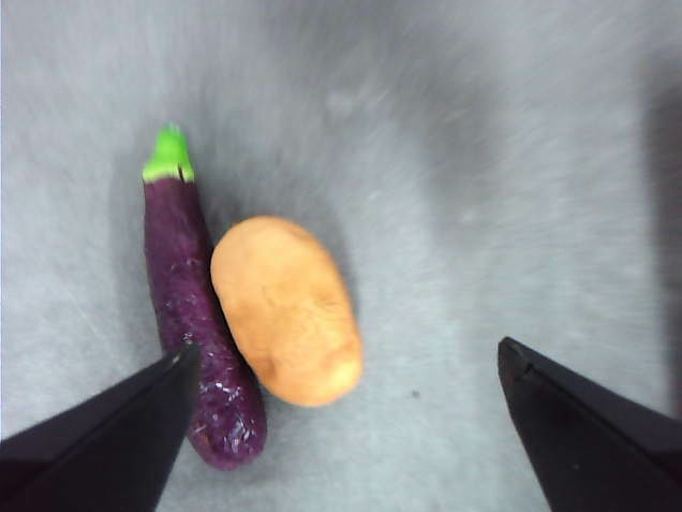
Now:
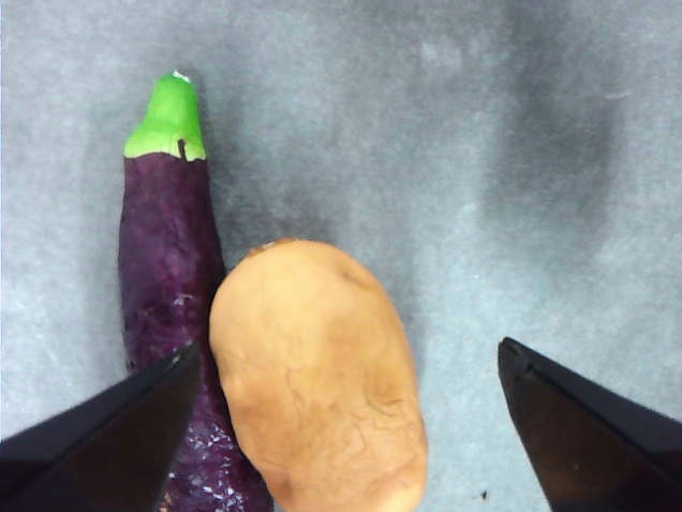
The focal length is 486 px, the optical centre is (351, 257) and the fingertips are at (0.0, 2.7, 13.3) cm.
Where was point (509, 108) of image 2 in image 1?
[390, 129]
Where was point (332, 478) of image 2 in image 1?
[298, 353]
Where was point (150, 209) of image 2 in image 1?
[164, 210]
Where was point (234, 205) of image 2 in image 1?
[216, 208]
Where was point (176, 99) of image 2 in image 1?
[173, 140]
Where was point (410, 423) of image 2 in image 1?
[344, 318]
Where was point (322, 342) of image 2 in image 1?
[282, 269]
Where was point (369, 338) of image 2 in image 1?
[311, 266]
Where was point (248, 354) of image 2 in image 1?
[237, 280]
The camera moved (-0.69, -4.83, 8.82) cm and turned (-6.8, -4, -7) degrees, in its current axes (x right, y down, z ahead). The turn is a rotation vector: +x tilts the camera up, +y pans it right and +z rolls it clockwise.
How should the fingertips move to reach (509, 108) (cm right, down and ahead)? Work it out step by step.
Match in image 1: (390, 129)
Lens distortion: small
With the camera's turn undone = (390, 129) rotated by (6.8, 4, 7) degrees = (446, 72)
Shift in x = 446 - 509 = -63 px
Pixels from centre = 446 - 351 = 95 px
Depth = (focal length * move right - pixels from centre * move ahead) / shift = (486 * (-0.69) - 95 * 8.82) / (-63) = (-335.34 - 837.9) / (-63) = -1173.24 / (-63) = 18.6 cm
Right of the camera = (x - centre x) * depth / focal length = (509 - 351) * 18.6 / 486 = 6.0 cm
Down from the camera = (y - centre y) * depth / focal length = (108 - 257) * 18.6 / 486 = -5.7 cm
Offset = (right, down, depth) - fingertips = (6.0, -5.7, 18.6) - (0.0, 2.7, 13.3) = (6.0, -8.4, 5.3) cm
Between the fingers? no
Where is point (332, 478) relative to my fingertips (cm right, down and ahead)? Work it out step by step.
Match in image 1: (298, 353)
Lens distortion: small
With the camera's turn undone = (298, 353) rotated by (6.8, 4, 7) degrees = (325, 289)
Shift in y = 289 - 478 = -189 px
Pixels from centre = 289 - 257 = 32 px
Depth = (focal length * move down - pixels from centre * move ahead) / shift = (486 * (-4.83) - 32 * 8.82) / (-189) = (-2347.38 - 282.24) / (-189) = -2629.62 / (-189) = 13.9 cm
Right of the camera = (x - centre x) * depth / focal length = (332 - 351) * 13.9 / 486 = -0.5 cm
Down from the camera = (y - centre y) * depth / focal length = (478 - 257) * 13.9 / 486 = 6.3 cm
Offset = (right, down, depth) - fingertips = (-0.5, 6.3, 13.9) - (0.0, 2.7, 13.3) = (-0.5, 3.6, 0.6) cm
Between the fingers? no
